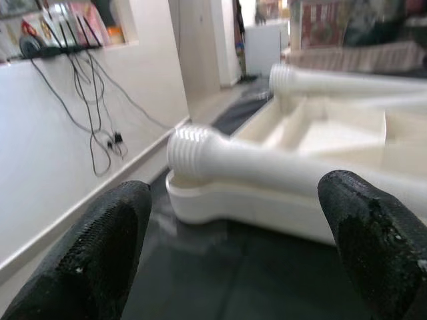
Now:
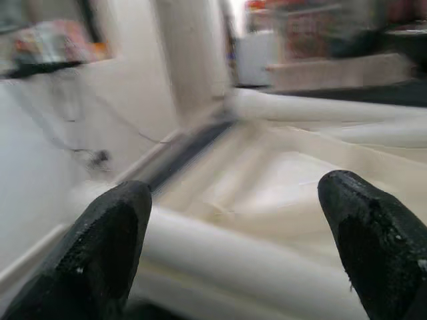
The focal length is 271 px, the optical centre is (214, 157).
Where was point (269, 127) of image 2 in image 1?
[303, 100]
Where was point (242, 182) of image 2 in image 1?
[286, 144]
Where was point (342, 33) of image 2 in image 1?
[359, 21]
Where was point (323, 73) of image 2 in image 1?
[339, 60]
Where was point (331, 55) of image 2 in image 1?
[347, 43]
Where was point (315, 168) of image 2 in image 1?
[350, 133]
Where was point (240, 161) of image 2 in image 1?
[280, 128]
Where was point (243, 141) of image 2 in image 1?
[281, 111]
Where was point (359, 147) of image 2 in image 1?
[392, 114]
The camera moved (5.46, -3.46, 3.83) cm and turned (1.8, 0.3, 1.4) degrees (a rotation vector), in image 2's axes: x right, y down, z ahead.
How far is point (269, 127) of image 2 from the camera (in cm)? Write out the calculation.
Match in image 1: (303, 100)
Lens distortion: small
With the camera's turn undone = (303, 100) rotated by (-1.8, -0.3, -1.4) degrees = (300, 107)
Parallax in x = 300 - 269 = 31 px
Pixels from centre = 300 - 214 = 86 px
Depth = (focal length * move right - pixels from centre * move ahead) / parallax = (271 * 5.46 - 86 * 3.83) / 31 = (1479.66 - 329.38) / 31 = 1150.28 / 31 = 37.1 cm
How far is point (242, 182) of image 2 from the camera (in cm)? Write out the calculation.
Match in image 1: (286, 144)
Lens distortion: small
With the camera's turn undone = (286, 144) rotated by (-1.8, -0.3, -1.4) degrees = (284, 151)
Parallax in x = 284 - 242 = 42 px
Pixels from centre = 284 - 214 = 70 px
Depth = (focal length * move right - pixels from centre * move ahead) / parallax = (271 * 5.46 - 70 * 3.83) / 42 = (1479.66 - 268.1) / 42 = 1211.56 / 42 = 28.8 cm
